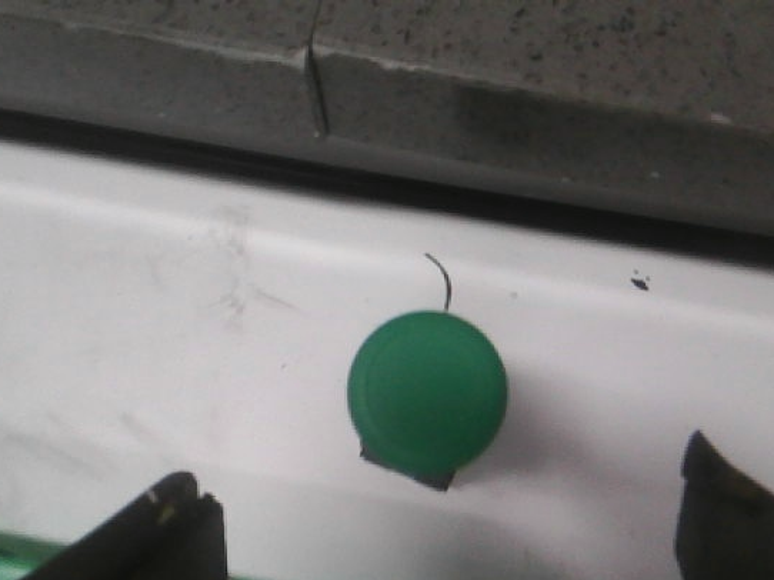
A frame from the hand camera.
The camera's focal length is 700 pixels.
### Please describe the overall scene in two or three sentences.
A round green object rests on a scuffed white surface, with a thin dark curved mark just above it and a dark piece showing beneath its lower edge. A speckled grey slab with a visible seam runs along the top of the view, separated from the white surface by a dark gap. The blurred dark tips of a gripper appear at the lower left and right.

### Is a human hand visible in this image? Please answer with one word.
No

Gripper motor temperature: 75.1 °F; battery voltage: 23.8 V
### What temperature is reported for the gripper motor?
The gripper motor temperature is reported as 75.1 °F.

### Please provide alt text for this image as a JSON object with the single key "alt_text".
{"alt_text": "A round green object on a white surface beside a speckled grey slab, with dark gripper tips at the lower edges."}

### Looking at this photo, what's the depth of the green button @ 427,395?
Roughly 0.167 m.

